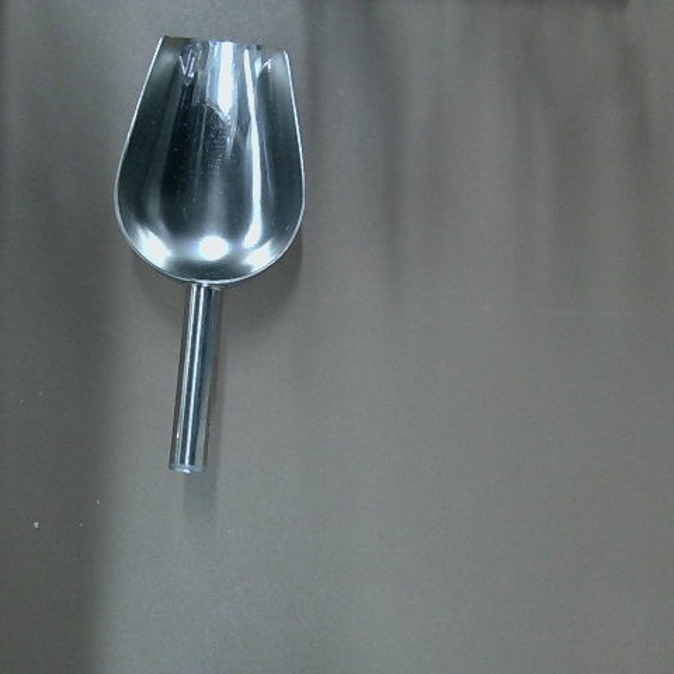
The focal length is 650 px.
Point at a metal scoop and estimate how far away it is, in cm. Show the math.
Pixel: (211, 169)
Edges: (188, 472), (221, 41)
Size in pixels = √((221 − 188)² + (472 − 41)²) = 432 px
Physical size ≈ 23.4 cm
Distance = focal length × physical size / size in pixels = 650 × 23.4 / 432 = 35.2 cm
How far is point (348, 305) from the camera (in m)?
0.379
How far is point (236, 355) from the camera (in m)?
0.376
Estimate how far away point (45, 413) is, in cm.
37.0
